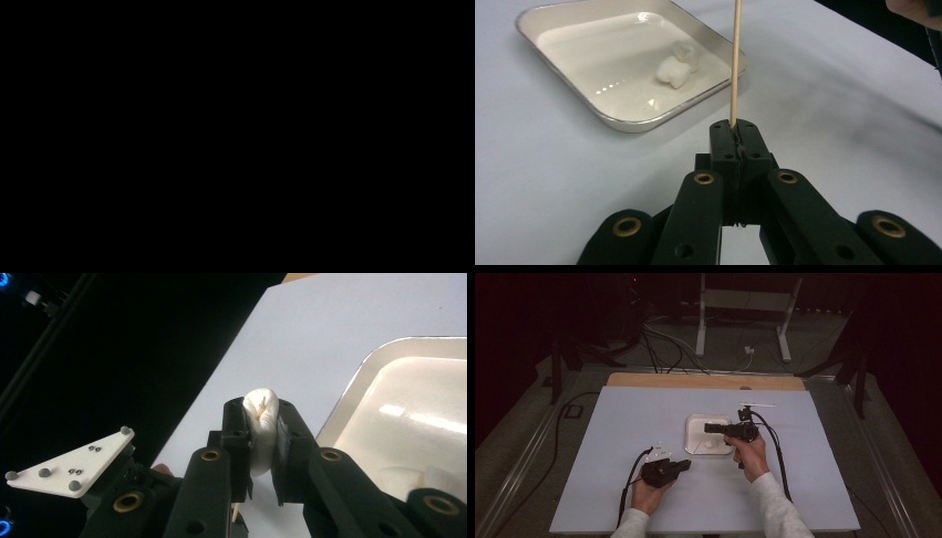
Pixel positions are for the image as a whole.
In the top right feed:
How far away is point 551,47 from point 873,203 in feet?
0.931

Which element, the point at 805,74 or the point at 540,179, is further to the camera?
the point at 805,74

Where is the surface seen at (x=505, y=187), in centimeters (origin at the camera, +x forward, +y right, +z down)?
(12.5, -10.7, 2.9)

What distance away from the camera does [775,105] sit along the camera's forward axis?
0.225m

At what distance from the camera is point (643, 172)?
15.0 centimetres

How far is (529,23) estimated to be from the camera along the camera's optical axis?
0.189 m

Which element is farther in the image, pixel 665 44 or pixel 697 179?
pixel 665 44

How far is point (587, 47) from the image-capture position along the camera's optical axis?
20.7 cm

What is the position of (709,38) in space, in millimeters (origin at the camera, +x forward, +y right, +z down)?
(245, 2, -97)

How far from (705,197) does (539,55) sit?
176mm

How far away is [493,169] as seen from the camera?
0.129 meters

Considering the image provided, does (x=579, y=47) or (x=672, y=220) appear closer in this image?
(x=672, y=220)

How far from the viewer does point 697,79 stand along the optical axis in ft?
0.710

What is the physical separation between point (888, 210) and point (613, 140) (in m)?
0.208

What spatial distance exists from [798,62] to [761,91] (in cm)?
9.0

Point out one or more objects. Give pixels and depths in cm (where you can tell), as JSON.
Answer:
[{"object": "shallow white tray", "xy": [611, 118], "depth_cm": 14.8}, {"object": "thin wooden skewer", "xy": [735, 61]}, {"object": "pale table", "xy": [832, 99], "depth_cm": 25.6}]

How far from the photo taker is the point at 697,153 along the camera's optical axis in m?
0.169

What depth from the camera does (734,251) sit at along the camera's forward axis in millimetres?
134
